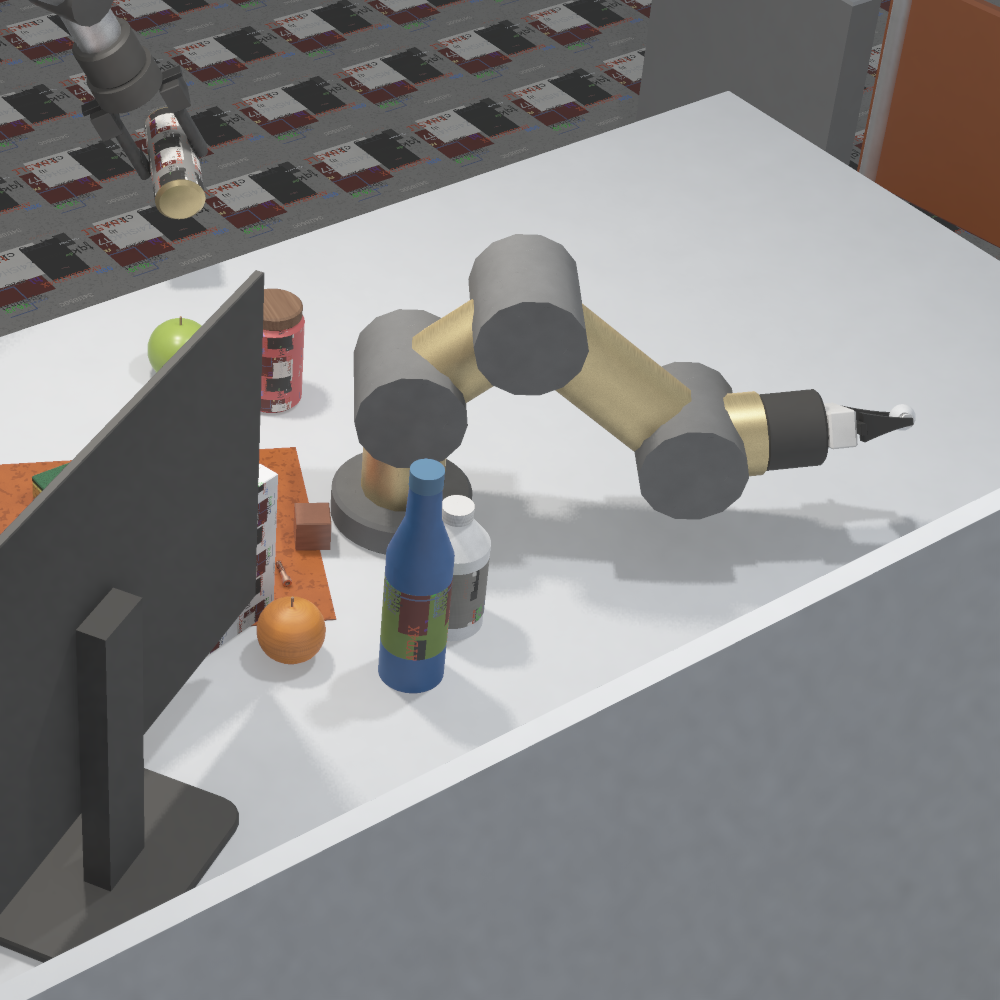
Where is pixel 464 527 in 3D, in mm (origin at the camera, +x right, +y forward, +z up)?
(-32, 2210, -25)

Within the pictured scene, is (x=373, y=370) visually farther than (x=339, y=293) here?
No

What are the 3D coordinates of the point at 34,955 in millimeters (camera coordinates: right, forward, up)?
(-365, 1924, -357)

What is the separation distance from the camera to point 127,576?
1.883 metres

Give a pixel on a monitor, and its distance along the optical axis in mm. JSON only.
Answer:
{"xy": [124, 641], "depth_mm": 1847}

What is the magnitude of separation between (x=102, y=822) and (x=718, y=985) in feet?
1.931

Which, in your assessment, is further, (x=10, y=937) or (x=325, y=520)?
(x=325, y=520)

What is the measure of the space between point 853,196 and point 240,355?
1211 mm

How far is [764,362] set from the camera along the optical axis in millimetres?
2668

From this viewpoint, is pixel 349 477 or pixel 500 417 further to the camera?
pixel 500 417

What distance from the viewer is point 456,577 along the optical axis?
2219mm

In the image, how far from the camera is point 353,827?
1.687 metres

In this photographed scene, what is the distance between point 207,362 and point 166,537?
14.4cm

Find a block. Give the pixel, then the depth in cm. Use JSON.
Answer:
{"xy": [312, 526], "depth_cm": 233.1}

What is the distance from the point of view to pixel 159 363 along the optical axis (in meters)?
2.517

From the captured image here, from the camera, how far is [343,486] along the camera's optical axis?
237.8cm

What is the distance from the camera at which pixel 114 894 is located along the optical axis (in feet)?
6.485

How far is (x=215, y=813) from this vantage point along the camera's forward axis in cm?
205.6

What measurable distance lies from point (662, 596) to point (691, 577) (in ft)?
0.141
